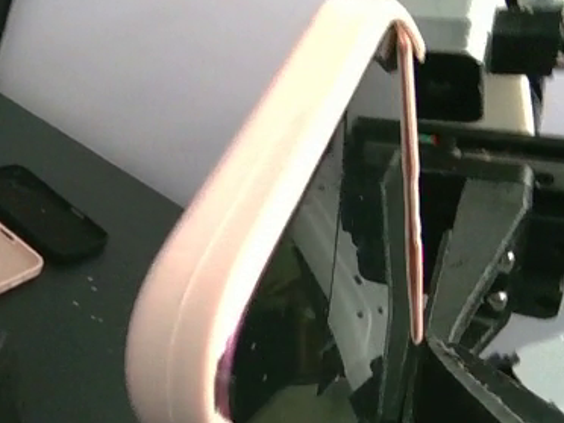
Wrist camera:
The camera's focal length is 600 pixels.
Let me know the depth of the pale pink rubbery phone case near column 220, row 302.
Answer:
about 6.9 cm
Let me know the depth of pixel column 143, row 178.
Answer:
about 83.5 cm
Let me know the depth of pixel column 246, row 246.
Answer:
about 7.1 cm
Let me know the depth of pixel column 250, row 238.
Answer:
about 7.2 cm
